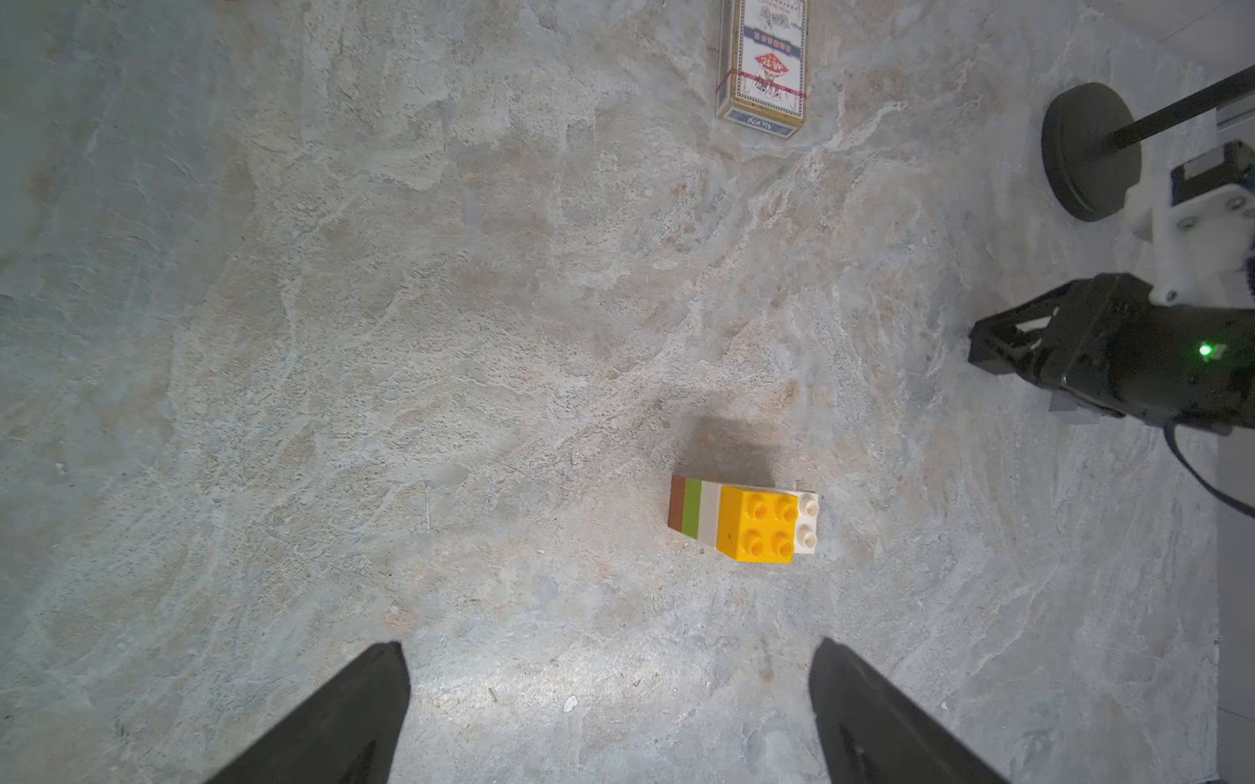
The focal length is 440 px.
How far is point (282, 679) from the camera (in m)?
0.21
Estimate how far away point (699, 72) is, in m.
0.29
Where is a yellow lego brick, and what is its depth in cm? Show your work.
Location: (755, 513)
Endpoints: (718, 522), (794, 529)
Size in pixels = sqrt((794 - 718)**2 + (529 - 522)**2) = 76 px
True size ~ 3.6 cm
Distance from the camera = focal length * true size / size in pixels = 440 * 3.6 / 76 = 20.8 cm
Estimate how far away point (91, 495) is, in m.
0.19
